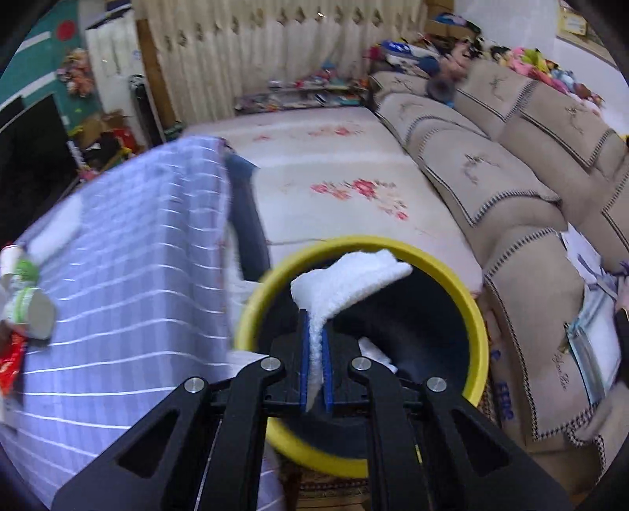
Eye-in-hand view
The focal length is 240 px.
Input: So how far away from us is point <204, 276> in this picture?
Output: around 9.5 in
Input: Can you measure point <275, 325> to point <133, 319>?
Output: around 5.4 in
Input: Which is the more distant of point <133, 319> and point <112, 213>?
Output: point <112, 213>
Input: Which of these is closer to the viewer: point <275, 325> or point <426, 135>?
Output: point <275, 325>
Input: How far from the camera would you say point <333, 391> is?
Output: around 2.6 in
